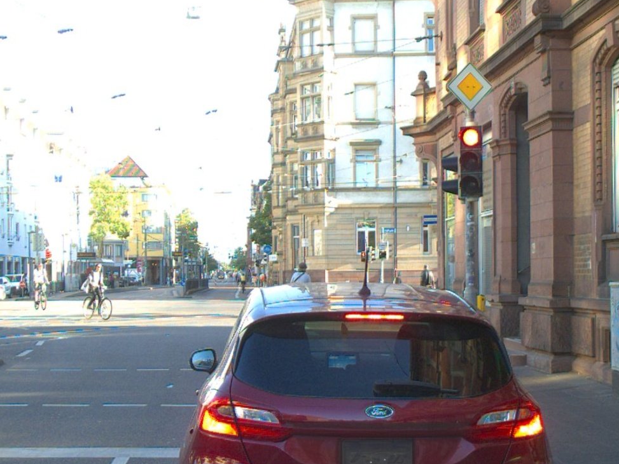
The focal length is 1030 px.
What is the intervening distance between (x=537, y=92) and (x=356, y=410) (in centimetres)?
1207

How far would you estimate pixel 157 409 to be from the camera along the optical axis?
1164 cm

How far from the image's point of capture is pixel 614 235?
1328 centimetres

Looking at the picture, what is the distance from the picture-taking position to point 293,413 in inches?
163

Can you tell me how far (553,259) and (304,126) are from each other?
1942 inches

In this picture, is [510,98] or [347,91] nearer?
[510,98]

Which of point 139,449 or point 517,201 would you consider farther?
point 517,201

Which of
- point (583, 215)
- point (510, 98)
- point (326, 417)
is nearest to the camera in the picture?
point (326, 417)

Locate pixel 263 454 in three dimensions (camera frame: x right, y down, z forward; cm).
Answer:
(-19, 86, 414)

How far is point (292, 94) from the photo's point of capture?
6992 centimetres

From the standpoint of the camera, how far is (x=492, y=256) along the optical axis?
1999 centimetres

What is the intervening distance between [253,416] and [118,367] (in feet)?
43.2

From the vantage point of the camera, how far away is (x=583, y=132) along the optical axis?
46.9 feet

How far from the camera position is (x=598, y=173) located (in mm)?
13797

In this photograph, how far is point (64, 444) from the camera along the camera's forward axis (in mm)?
9281

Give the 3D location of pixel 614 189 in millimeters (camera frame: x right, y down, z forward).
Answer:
(4061, -546, 13673)

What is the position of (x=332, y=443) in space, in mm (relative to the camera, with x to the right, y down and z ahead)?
(94, 821, 4151)

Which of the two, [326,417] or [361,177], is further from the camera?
[361,177]

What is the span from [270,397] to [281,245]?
73.8 metres

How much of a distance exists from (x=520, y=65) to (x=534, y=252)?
9.53 ft

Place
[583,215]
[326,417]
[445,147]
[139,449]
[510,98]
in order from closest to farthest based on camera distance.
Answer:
[326,417] < [139,449] < [583,215] < [510,98] < [445,147]

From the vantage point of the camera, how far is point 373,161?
6317 centimetres

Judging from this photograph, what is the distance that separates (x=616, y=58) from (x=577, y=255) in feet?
8.85
